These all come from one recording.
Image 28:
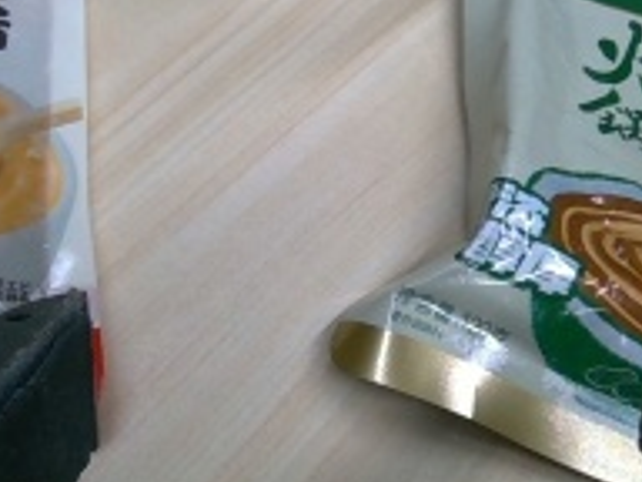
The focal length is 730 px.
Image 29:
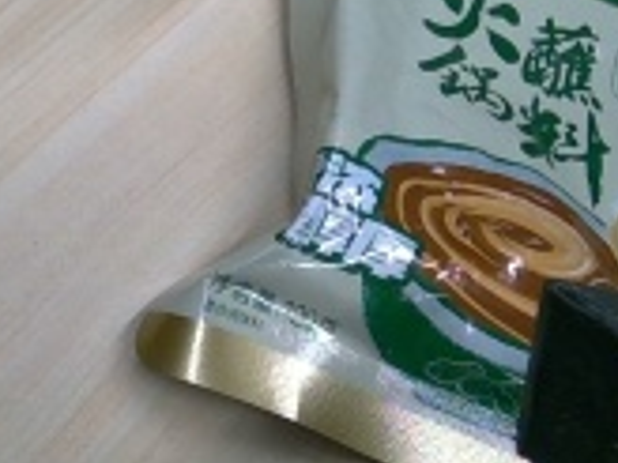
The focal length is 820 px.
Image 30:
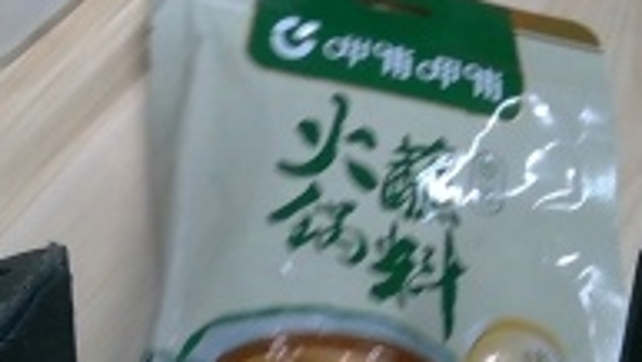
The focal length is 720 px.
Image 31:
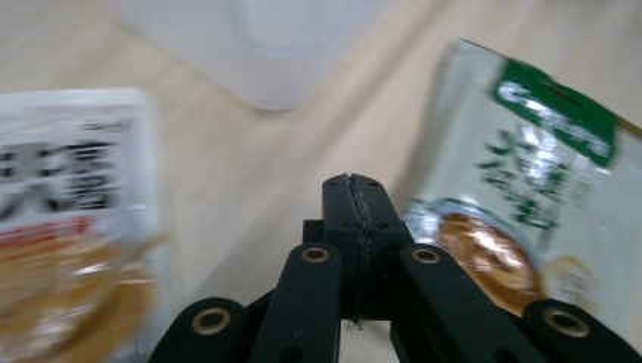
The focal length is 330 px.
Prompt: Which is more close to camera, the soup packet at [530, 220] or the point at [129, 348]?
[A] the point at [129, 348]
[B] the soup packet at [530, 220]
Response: A

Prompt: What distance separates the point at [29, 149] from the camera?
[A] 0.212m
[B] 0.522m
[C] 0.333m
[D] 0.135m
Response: D

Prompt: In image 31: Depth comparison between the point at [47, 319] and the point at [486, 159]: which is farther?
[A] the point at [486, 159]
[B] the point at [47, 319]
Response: A

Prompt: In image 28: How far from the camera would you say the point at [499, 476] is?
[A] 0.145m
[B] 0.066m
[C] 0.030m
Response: A

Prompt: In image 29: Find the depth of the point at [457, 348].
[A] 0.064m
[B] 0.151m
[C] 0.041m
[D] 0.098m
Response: B

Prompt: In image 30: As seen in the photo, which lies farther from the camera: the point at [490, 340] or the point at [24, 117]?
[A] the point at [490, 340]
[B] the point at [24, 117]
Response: B

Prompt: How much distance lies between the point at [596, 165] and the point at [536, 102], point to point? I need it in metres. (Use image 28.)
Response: 0.020m

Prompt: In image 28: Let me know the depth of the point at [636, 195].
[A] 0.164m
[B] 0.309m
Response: A

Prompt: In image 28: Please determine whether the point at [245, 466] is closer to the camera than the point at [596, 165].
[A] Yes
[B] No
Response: A

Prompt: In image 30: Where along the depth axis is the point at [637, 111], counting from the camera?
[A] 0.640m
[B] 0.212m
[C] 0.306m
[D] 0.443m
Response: B

